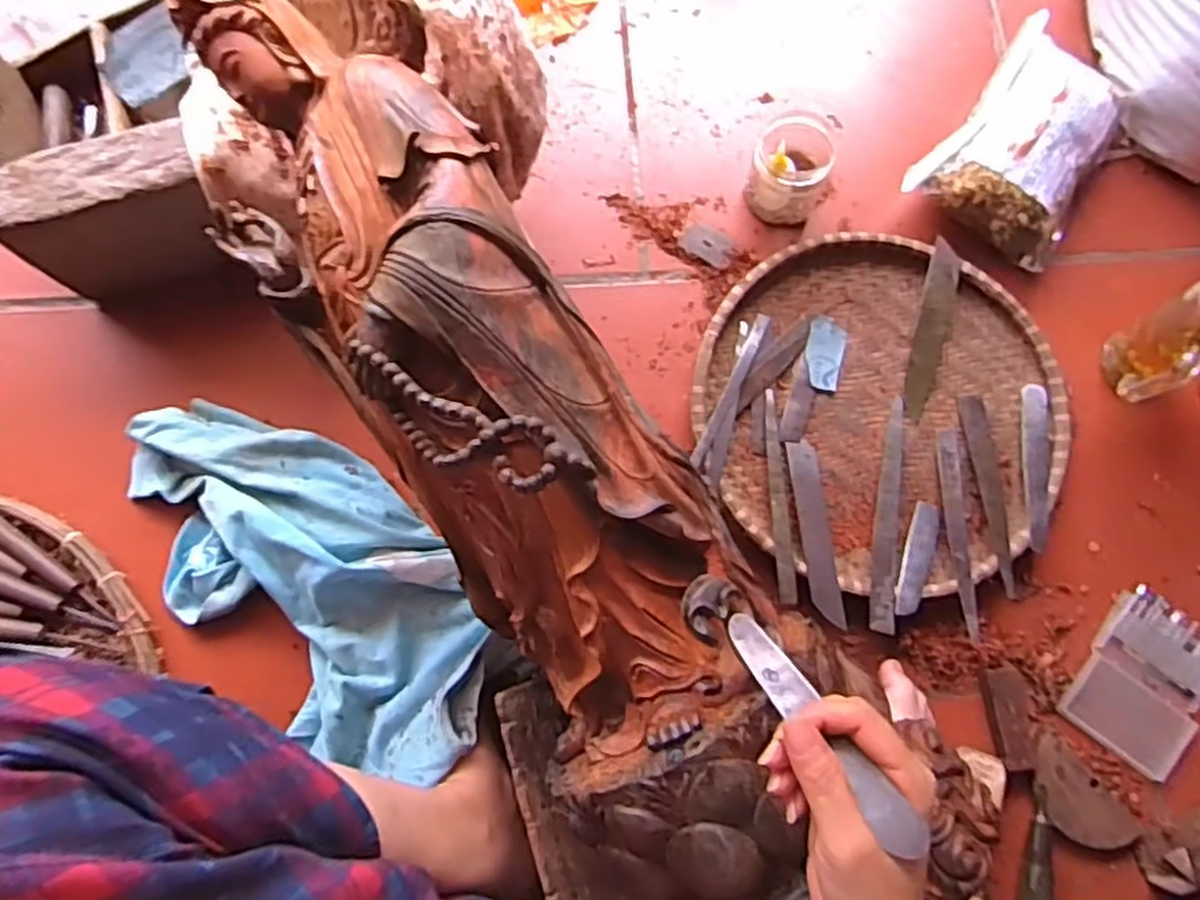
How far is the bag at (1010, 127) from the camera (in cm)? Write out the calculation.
Opposite edges: (1048, 9), (926, 195)
Physical size across the line of sight ≈ 21.9 cm
Apparent size = √((1048 − 926)² + (195 − 9)²) = 222 px
Focal length ≈ 750 px
Depth = focal length × physical size ÷ apparent size = 750 × 21.9 ÷ 222 = 74.0 cm
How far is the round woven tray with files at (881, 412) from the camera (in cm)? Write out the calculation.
Opposite edges: (881, 233), (881, 633)
Physical size across the line of sight ≈ 36.7 cm
Apparent size = 633 − 233 = 400 px
Depth = focal length × physical size ÷ apparent size = 750 × 36.7 ÷ 400 = 68.8 cm
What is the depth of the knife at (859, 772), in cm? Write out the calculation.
Opposite edges: (727, 624), (924, 858)
Physical size across the line of sight ≈ 15.1 cm
Apparent size = √((924 − 727)² + (858 − 624)²) = 306 px
Depth = focal length × physical size ÷ apparent size = 750 × 15.1 ÷ 306 = 37.0 cm
